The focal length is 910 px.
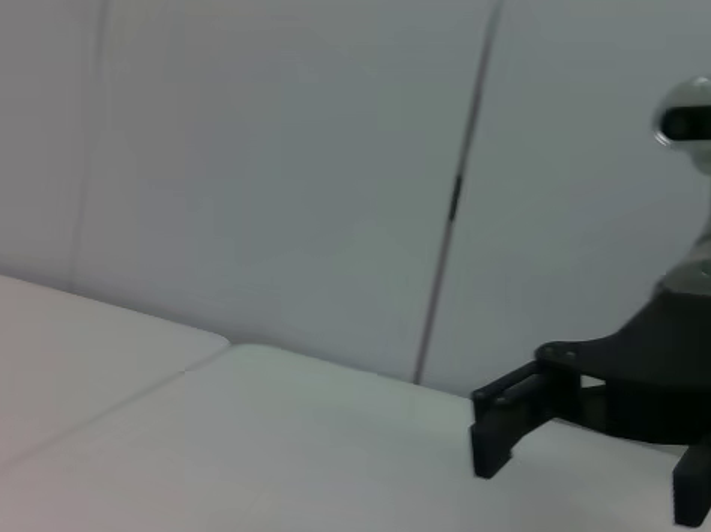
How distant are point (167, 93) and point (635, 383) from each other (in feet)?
1.896

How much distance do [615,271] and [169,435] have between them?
375 millimetres

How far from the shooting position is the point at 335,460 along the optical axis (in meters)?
0.633

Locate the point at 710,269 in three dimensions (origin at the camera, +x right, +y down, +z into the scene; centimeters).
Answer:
(16.5, 0.2, 42.7)

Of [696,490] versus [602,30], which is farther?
[602,30]

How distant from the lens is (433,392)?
800 millimetres

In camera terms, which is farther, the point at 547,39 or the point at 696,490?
the point at 547,39

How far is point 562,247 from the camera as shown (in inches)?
29.67

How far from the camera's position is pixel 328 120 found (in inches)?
30.96

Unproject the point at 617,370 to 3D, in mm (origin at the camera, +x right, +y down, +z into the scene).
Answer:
(104, 41, 363)

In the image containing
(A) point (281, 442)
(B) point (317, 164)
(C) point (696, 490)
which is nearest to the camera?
(C) point (696, 490)

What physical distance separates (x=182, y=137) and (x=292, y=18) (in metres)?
0.148

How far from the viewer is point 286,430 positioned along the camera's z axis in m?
0.667

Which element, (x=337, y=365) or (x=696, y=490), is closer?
(x=696, y=490)

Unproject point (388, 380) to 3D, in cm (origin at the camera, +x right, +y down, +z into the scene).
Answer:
(2.9, 10.2, 81.2)

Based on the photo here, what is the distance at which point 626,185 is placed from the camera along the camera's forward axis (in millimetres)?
728

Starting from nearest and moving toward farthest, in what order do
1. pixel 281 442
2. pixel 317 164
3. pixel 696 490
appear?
pixel 696 490, pixel 281 442, pixel 317 164

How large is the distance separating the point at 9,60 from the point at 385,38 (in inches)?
14.12

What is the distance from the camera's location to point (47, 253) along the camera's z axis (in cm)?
89.1

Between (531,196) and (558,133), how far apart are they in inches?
2.19

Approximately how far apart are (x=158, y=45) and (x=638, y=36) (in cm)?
40.7

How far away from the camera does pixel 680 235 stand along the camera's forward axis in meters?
0.725

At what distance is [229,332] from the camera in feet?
2.810
